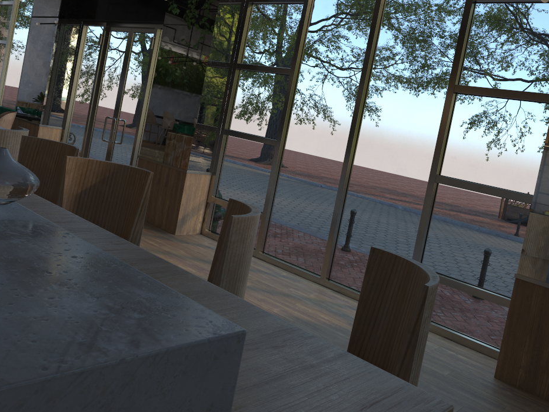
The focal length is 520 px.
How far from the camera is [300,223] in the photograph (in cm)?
565

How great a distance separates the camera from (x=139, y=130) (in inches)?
305

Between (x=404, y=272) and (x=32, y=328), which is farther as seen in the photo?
(x=404, y=272)

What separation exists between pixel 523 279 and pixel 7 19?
11.5 metres

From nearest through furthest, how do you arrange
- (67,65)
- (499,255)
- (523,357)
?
(523,357), (499,255), (67,65)

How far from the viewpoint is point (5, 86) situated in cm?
1117

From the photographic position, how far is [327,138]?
17.8ft

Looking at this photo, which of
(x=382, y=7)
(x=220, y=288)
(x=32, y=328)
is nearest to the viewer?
(x=32, y=328)

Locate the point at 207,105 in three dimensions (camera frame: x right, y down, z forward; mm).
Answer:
(-797, -1195, 6267)

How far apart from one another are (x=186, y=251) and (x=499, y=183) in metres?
3.29

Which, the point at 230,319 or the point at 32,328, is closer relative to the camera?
the point at 32,328

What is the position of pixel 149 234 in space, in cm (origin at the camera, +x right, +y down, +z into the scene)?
(-141, 32, 621)

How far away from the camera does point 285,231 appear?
5797 mm

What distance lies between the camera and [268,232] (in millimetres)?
5981

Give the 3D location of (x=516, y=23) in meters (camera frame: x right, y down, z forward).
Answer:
(2.01, -1.52, 4.07)

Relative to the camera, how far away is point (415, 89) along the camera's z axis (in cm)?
471

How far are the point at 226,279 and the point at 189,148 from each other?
4.43 metres

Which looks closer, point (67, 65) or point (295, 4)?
point (295, 4)

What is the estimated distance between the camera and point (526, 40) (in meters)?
4.01

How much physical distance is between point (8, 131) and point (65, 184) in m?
1.10

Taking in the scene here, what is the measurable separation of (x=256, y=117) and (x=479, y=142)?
276cm

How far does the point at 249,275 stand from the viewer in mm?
5267

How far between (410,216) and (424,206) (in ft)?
0.67
